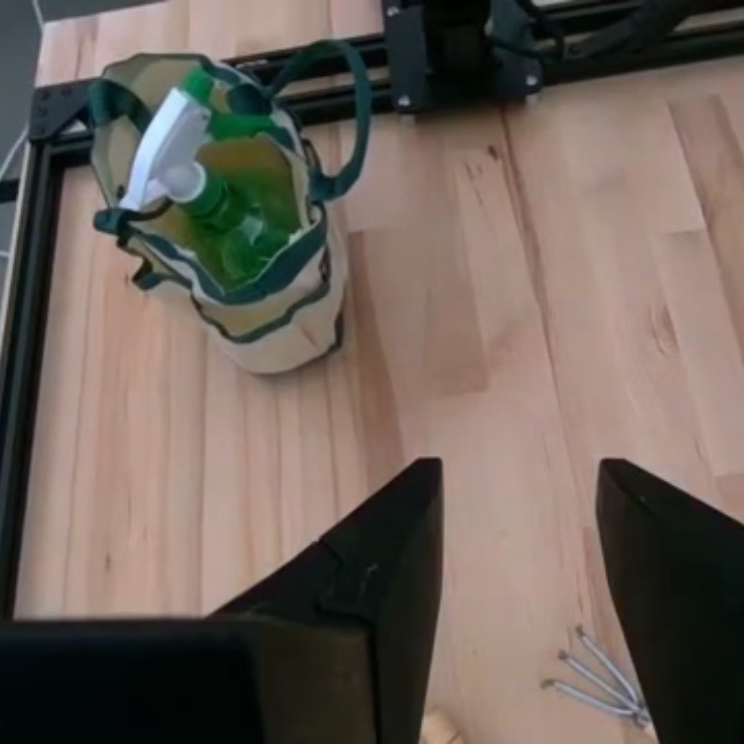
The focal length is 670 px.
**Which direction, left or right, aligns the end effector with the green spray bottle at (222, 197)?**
The answer is left.

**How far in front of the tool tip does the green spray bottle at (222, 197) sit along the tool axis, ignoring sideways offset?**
32.5 cm or so.

